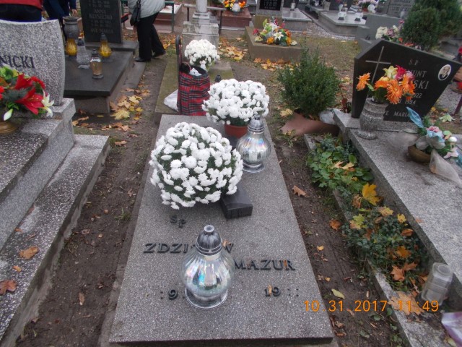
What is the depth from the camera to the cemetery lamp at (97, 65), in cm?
345.0
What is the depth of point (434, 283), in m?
1.547
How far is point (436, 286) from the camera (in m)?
1.547
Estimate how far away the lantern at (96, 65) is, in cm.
345.0
